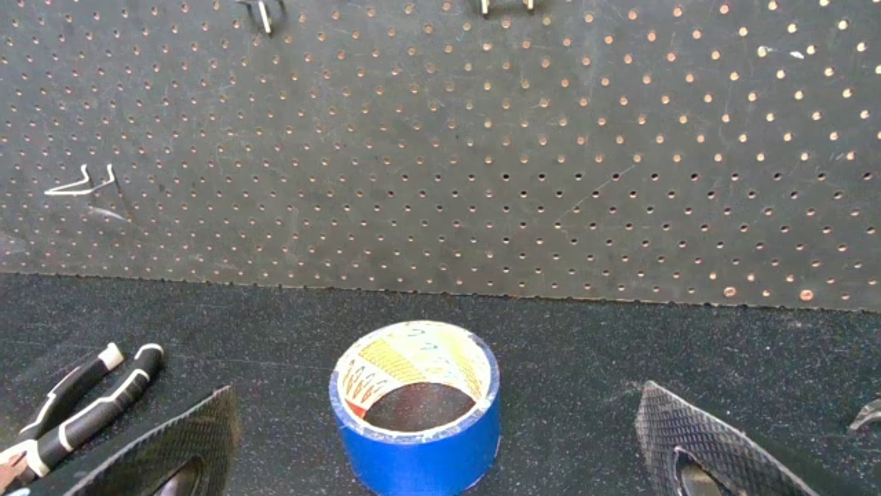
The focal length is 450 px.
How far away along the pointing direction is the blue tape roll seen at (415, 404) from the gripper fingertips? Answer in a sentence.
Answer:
The fingertips would draw even with the blue tape roll seen at (415, 404) after a forward move of 0.135 metres.
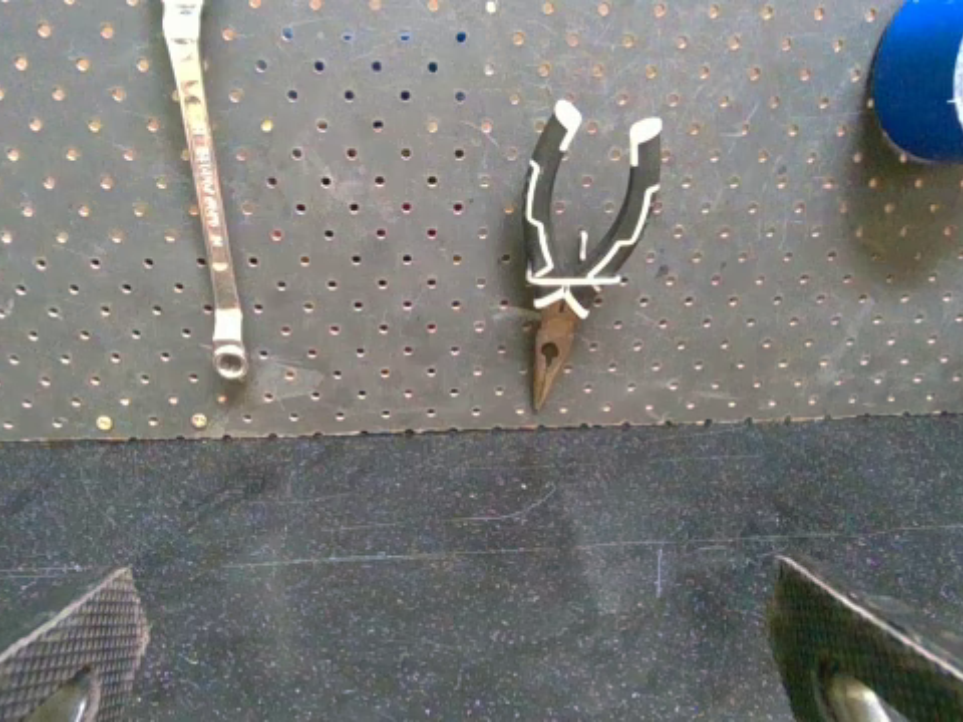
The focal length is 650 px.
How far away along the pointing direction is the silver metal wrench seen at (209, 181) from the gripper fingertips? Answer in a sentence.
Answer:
The fingertips would draw even with the silver metal wrench seen at (209, 181) after a forward move of 0.231 metres.
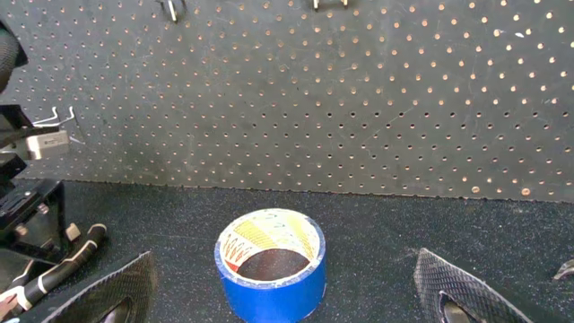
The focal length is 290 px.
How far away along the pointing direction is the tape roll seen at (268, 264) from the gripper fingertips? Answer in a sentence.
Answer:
The fingertips would draw even with the tape roll seen at (268, 264) after a forward move of 0.133 metres.
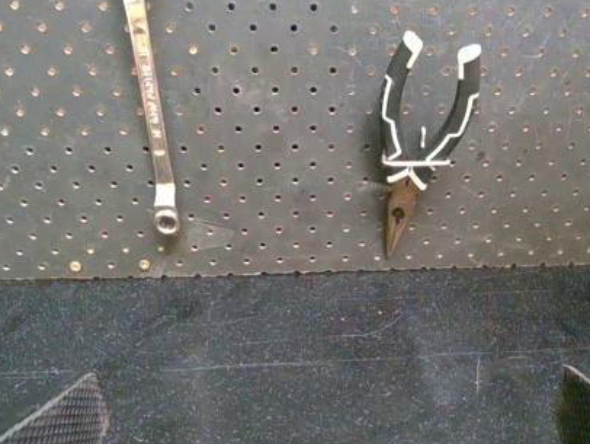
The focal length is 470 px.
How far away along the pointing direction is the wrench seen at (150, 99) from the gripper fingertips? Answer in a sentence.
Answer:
The fingertips would draw even with the wrench seen at (150, 99) after a forward move of 0.230 metres.
